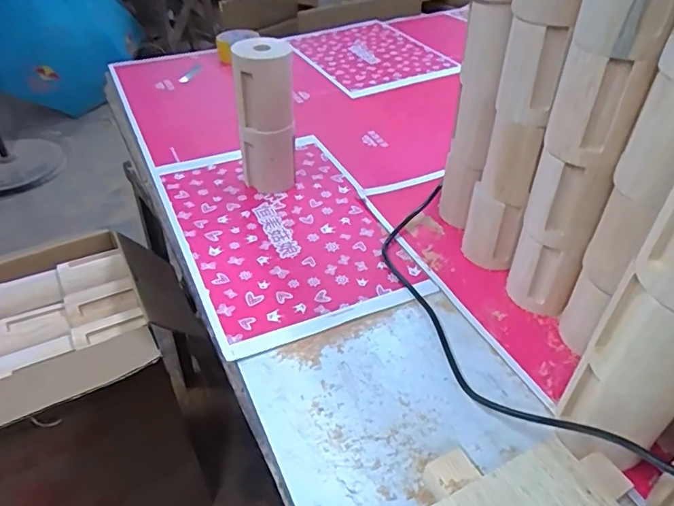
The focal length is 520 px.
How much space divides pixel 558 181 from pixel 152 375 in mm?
696

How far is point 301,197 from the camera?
773 millimetres

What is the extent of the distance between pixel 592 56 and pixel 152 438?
84.9cm

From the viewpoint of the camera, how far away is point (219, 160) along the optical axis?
2.811ft

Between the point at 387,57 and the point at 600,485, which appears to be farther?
the point at 387,57

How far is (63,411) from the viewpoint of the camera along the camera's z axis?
0.76m

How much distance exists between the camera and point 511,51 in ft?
1.71

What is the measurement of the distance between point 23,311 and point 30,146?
1639mm

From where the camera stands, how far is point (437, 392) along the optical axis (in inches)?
20.36

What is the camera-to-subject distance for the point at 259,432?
523 mm

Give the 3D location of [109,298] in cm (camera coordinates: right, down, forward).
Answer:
(-35.6, 7.1, 80.7)

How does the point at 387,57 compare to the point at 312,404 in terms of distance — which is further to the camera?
the point at 387,57

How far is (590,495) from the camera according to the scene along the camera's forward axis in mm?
407

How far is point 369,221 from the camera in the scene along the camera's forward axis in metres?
0.73

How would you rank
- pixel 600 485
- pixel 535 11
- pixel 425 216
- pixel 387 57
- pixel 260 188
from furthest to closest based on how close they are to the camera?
pixel 387 57 > pixel 260 188 > pixel 425 216 > pixel 535 11 > pixel 600 485

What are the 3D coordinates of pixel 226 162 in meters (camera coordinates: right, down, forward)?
(-0.183, -0.150, 0.854)

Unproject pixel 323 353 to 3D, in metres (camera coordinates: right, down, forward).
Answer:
(-0.014, 0.107, 0.552)

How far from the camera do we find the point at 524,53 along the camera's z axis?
50.3 centimetres

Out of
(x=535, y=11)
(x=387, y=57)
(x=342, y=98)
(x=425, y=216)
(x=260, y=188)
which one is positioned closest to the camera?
(x=535, y=11)

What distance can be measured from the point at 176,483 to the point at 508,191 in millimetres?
763

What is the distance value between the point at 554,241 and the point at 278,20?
163.0 cm

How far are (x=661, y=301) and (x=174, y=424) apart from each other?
82.1cm

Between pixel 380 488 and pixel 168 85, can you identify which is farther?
pixel 168 85
